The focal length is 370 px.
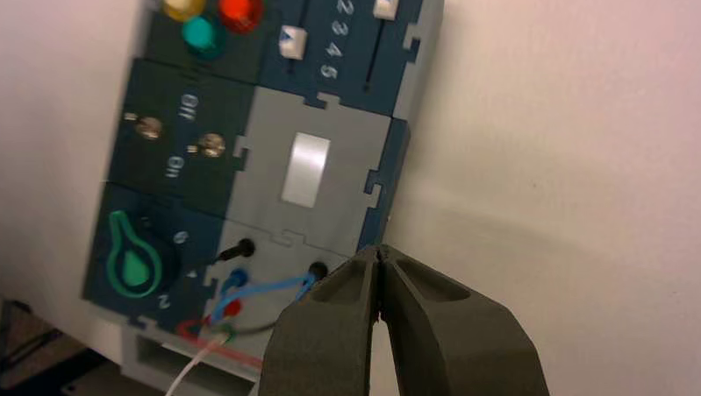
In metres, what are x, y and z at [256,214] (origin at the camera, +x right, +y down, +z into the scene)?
(-0.068, 0.012, 0.270)

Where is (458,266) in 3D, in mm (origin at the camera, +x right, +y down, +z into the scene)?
(92, 59, 316)

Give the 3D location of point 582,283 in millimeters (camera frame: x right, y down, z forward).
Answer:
(186, 69, 297)

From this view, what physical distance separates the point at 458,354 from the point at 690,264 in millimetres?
320

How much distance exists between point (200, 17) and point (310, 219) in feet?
0.536

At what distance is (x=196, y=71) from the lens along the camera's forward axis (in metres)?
0.276

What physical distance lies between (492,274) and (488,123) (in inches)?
4.99

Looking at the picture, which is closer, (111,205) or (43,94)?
(111,205)

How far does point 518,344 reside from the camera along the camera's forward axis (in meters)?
0.071

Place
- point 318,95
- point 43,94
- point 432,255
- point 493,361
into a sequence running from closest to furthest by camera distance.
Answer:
point 493,361, point 318,95, point 432,255, point 43,94

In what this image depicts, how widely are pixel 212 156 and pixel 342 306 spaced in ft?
0.724

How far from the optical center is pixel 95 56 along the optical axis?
395 millimetres

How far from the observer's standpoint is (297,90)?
0.857 ft

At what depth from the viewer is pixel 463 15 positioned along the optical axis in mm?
312

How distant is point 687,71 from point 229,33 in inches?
13.58

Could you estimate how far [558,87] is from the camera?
0.972 ft

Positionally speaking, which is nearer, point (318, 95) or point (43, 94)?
point (318, 95)

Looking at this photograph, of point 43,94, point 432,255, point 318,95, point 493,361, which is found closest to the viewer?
point 493,361

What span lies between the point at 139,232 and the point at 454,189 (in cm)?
25.0

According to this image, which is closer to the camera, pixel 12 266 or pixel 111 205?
pixel 111 205

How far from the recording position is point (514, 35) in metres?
0.303

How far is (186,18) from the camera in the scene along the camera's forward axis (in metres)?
0.270

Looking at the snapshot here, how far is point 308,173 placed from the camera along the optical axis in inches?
10.32
